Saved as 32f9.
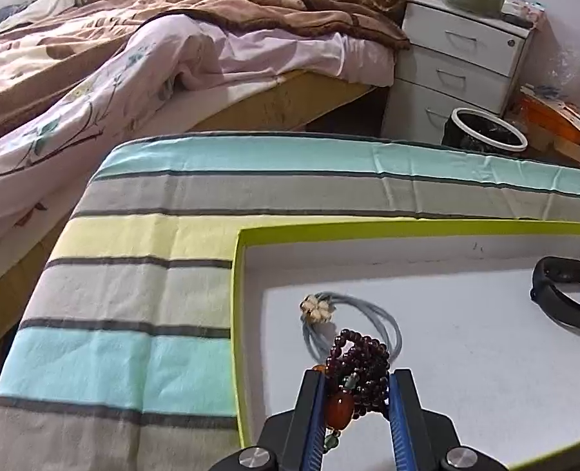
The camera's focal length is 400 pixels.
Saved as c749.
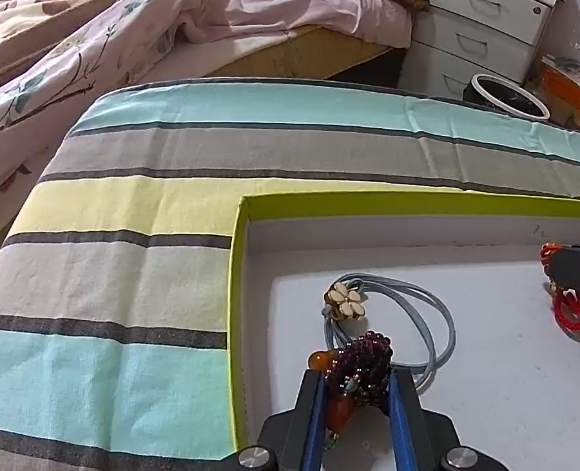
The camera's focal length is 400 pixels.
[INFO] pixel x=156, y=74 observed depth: 0.59 meters.
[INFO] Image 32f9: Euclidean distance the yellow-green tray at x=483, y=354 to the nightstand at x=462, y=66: 1.16 meters.
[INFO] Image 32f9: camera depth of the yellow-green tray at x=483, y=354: 0.20 meters.
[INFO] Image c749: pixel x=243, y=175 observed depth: 0.22 meters.
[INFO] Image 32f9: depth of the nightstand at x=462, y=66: 1.09 meters.
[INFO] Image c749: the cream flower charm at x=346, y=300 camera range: 0.15 meters.
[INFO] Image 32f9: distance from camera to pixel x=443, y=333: 0.21 meters.
